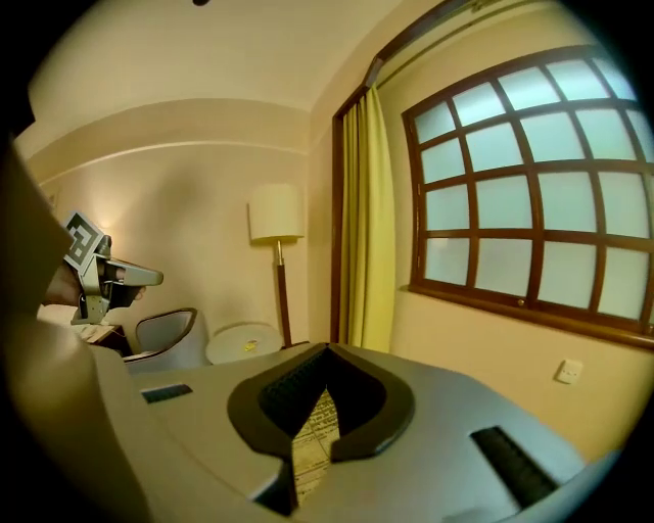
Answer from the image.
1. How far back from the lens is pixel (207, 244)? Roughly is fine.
109 cm.
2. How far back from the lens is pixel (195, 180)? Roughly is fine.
98 cm.
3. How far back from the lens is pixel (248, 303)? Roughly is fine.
129 cm.
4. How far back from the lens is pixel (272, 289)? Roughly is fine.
139 cm.
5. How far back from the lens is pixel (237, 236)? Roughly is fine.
121 cm.
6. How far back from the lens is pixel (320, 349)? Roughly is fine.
10 cm.
